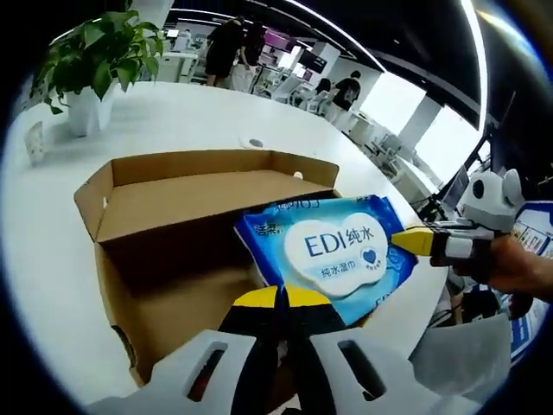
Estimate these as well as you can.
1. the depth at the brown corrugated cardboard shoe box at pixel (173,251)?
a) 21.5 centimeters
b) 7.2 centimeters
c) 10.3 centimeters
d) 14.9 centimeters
d) 14.9 centimeters
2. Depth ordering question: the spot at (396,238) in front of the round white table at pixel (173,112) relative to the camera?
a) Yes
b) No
a) Yes
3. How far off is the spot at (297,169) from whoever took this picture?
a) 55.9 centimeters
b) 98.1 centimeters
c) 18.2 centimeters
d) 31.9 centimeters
d) 31.9 centimeters
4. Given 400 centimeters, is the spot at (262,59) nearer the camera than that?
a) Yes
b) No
a) Yes
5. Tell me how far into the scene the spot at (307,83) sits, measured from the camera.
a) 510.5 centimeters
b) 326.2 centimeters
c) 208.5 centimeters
b) 326.2 centimeters
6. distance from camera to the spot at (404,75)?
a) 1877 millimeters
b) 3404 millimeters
b) 3404 millimeters
